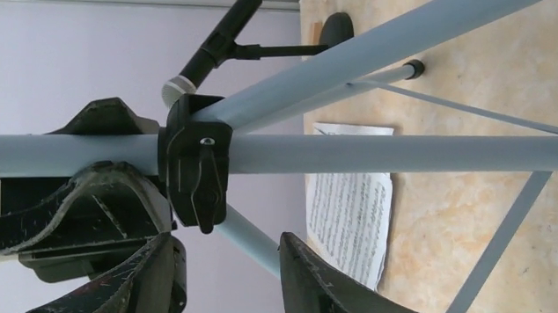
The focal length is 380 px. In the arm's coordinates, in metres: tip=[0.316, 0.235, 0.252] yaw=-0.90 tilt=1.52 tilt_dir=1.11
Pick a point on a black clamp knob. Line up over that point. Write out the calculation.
Black clamp knob: at (198, 174)
Spot straight below the gripper: right of the image
Offset right in the image ≈ -0.010 m
Offset up in the image ≈ 0.028 m
Image right, in the arm's axes = (cos(yaw), sin(yaw)) = (cos(-0.90), sin(-0.90)) = (0.622, -0.783)
Image up, in the arm's axes = (-sin(yaw), cos(yaw)) = (0.783, 0.622)
Move = offset right × image right + offset up × image up = -0.010 × (0.622, -0.783) + 0.028 × (0.783, 0.622) = (0.016, 0.025) m
Goal = tip + move = (0.316, 0.235) + (0.016, 0.025) = (0.332, 0.260) m
Length of the move = √(0.016² + 0.025²) = 0.030 m
Lined up before moving (within 0.02 m)? 0.030 ≥ 0.02, so no
